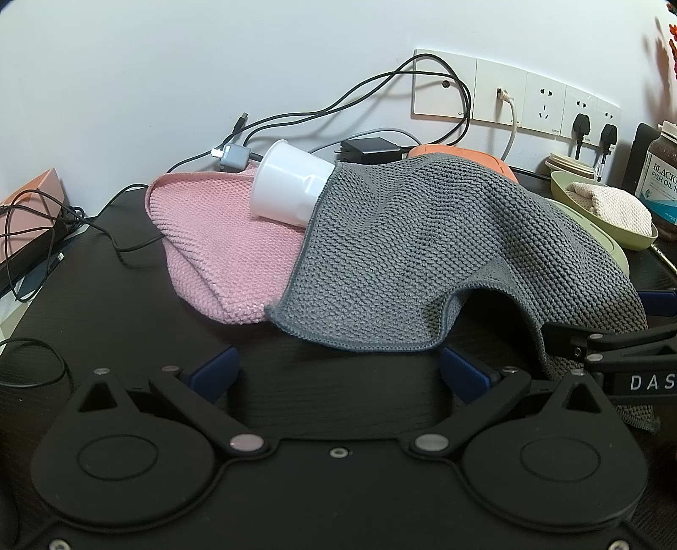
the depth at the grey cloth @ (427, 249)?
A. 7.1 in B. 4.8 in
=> A
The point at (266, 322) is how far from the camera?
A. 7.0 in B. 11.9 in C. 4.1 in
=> A
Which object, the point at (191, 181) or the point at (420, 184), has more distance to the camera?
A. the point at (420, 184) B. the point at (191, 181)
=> B
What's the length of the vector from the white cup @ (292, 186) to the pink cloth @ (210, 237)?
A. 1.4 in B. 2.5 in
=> B
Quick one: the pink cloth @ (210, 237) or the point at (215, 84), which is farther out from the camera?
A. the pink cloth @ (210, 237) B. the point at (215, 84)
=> B
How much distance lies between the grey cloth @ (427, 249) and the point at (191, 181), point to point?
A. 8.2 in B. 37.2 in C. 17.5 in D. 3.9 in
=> A
